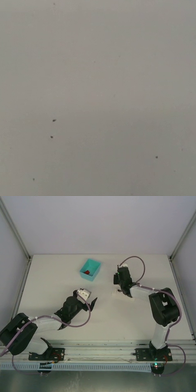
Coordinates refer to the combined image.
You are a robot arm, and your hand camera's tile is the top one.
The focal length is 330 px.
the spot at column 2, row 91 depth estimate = 0.256 metres
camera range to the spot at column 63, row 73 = 0.272 metres
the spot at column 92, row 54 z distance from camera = 0.288 metres
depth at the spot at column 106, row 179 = 0.218 metres
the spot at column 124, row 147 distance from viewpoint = 0.235 metres
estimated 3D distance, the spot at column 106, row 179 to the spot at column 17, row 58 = 0.131 metres
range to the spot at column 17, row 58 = 0.278 metres
